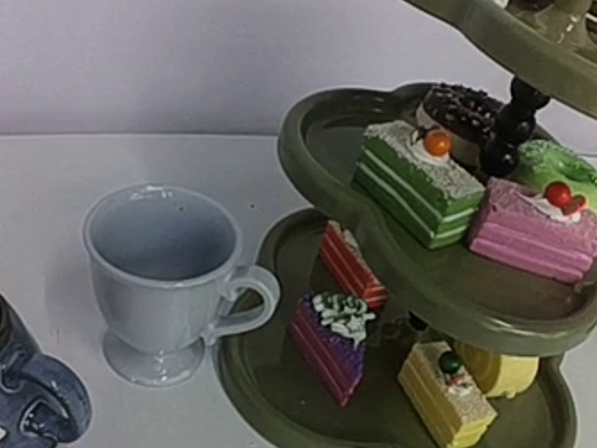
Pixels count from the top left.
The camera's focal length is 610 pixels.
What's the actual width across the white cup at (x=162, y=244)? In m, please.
roughly 0.088 metres
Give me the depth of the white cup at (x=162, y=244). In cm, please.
roughly 35.5 centimetres
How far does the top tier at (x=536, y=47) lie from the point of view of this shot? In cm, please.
roughly 20.7 centimetres
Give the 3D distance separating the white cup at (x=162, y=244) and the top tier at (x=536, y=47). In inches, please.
roughly 9.5 inches
